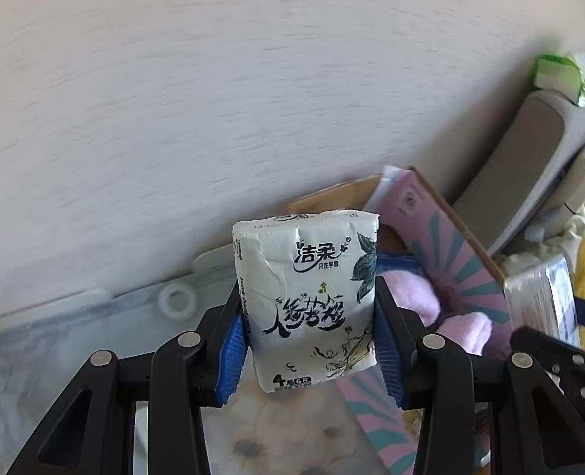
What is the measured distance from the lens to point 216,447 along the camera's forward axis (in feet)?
0.81

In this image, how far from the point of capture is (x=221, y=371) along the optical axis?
0.251 feet

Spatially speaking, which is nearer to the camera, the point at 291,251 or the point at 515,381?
the point at 515,381

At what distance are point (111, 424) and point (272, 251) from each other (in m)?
0.07

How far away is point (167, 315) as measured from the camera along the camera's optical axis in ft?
1.02

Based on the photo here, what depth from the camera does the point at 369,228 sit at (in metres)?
0.10

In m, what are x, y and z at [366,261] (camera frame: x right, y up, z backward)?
(0.025, -0.008, -0.101)

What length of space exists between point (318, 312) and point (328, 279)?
0.040 feet

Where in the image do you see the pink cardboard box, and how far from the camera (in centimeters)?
(455, 249), 31.1 centimeters

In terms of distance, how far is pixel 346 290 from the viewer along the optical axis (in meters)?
0.10

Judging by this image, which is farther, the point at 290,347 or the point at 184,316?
the point at 184,316

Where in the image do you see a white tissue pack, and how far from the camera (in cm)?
(306, 299), 10.0 cm

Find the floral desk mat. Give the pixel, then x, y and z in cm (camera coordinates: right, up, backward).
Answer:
(291,443), at (-0.4, -20.9, -25.9)

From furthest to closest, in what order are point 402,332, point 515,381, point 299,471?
point 299,471, point 402,332, point 515,381

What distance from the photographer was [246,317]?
103 mm

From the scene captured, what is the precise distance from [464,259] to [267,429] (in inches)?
10.99

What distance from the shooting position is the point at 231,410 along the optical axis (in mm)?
270

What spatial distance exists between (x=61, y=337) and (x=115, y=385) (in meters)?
0.31

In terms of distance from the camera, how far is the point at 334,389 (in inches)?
11.64

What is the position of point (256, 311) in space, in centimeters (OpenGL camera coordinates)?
(-1.2, -2.5, -10.0)
